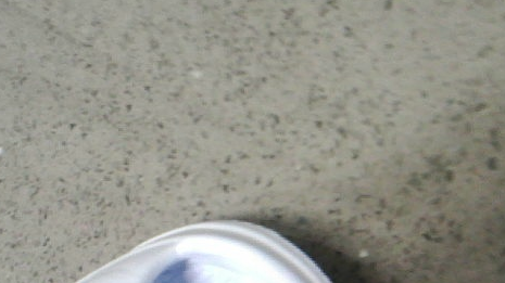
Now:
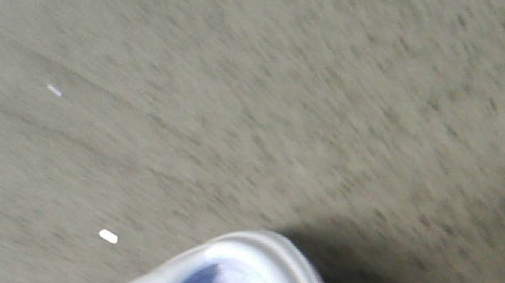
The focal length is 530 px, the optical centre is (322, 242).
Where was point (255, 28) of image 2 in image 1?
out of view
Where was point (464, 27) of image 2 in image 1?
out of view
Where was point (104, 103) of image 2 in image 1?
out of view
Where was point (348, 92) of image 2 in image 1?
out of view
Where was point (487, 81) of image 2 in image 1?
out of view
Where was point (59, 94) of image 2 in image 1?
out of view
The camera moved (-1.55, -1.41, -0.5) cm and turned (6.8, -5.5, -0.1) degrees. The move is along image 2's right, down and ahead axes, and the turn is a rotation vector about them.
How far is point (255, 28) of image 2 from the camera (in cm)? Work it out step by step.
Match in image 1: out of view, so can't triangulate
Estimated depth ≈ 23.1 cm
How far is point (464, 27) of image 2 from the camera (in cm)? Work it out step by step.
Match in image 1: out of view, so can't triangulate
Estimated depth ≈ 17.2 cm
